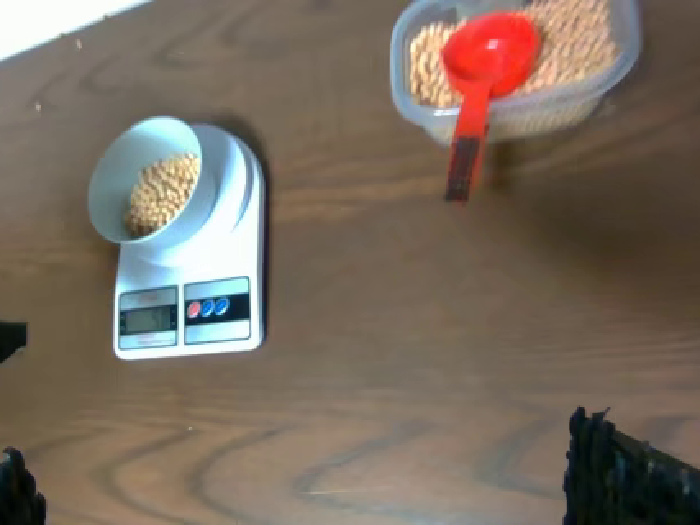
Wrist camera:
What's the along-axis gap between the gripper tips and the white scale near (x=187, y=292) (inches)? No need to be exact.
14 inches
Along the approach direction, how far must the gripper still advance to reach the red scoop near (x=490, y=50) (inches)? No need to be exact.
14 inches
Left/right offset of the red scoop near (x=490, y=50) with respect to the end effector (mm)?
right: 149 millimeters
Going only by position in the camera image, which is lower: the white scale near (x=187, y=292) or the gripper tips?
the gripper tips
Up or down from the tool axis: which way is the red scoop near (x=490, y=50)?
up
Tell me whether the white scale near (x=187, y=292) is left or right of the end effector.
left
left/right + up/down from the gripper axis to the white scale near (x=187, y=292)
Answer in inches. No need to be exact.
left: 4 inches / down: 5 inches
